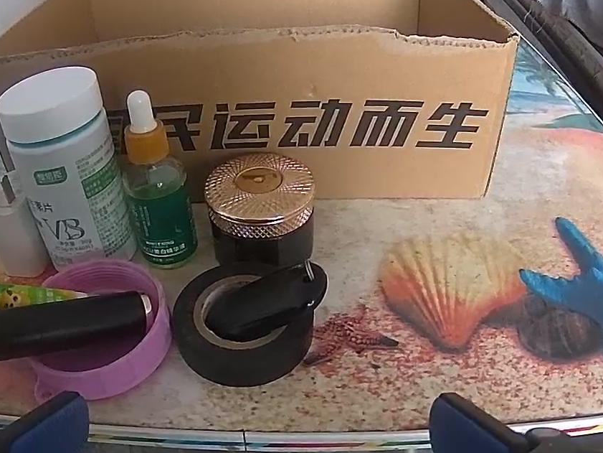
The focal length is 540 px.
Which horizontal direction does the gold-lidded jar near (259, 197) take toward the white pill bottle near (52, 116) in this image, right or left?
left
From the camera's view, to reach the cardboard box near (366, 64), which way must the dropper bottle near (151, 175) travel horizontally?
right
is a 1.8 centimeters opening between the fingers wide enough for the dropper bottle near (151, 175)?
no
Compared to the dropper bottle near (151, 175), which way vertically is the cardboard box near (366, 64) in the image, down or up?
up
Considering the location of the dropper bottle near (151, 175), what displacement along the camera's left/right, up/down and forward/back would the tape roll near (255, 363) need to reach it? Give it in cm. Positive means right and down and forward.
[-5.0, -8.5, 2.5]
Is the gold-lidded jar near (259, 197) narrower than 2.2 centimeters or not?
no
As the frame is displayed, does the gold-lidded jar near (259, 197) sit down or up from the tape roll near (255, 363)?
up
